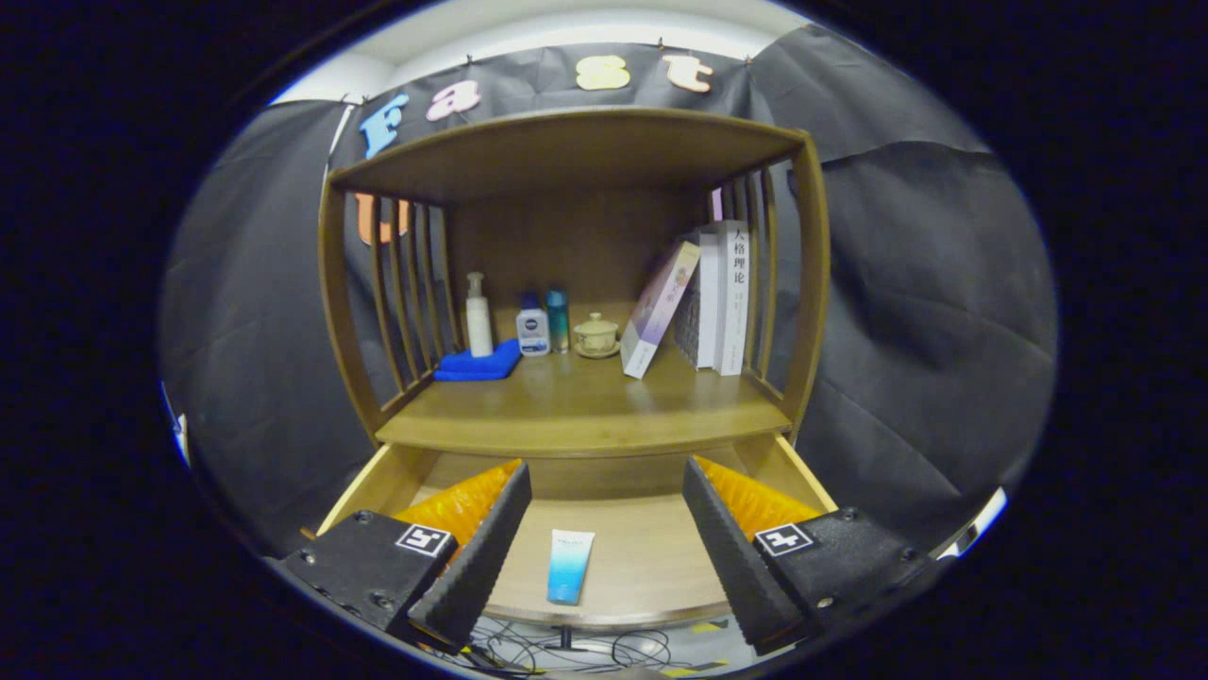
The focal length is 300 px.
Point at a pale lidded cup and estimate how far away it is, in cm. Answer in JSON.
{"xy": [596, 333], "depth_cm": 54.2}
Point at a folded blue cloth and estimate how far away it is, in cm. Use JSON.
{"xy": [480, 365], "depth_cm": 49.3}
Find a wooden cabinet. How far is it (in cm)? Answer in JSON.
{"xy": [813, 284], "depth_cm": 26.6}
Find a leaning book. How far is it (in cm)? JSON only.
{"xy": [660, 307], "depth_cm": 43.3}
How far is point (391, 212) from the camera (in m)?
0.324
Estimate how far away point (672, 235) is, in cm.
56.6
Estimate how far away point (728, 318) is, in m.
0.432
